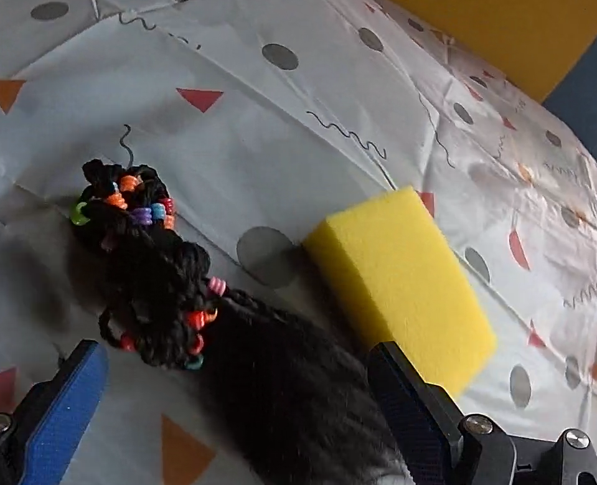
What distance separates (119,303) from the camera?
11.6cm

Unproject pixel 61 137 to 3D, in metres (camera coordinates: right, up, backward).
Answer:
(-0.111, 0.050, -0.151)

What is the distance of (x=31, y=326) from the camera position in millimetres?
111

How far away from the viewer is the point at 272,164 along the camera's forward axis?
0.670 ft

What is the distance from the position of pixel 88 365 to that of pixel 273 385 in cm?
5.8

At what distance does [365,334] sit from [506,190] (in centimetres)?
26.9

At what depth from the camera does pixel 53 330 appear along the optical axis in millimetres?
115

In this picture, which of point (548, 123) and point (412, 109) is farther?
point (548, 123)

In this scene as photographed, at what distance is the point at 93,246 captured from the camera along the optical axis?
126mm

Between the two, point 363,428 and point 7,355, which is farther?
point 363,428

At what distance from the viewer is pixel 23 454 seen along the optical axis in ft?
0.177

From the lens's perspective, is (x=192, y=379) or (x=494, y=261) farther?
(x=494, y=261)

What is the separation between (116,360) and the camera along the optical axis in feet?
0.405

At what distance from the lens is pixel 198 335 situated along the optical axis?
0.114 metres

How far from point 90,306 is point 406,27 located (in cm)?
57.6

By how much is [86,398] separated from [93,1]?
263mm

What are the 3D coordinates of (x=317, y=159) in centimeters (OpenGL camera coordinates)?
(1.2, 4.9, -22.3)

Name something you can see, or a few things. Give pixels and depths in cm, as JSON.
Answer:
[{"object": "yellow sponge", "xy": [402, 284], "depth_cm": 16.6}, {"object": "tabletop", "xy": [253, 66], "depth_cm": 24.6}, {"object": "black braided hairpiece", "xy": [178, 291], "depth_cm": 10.8}]
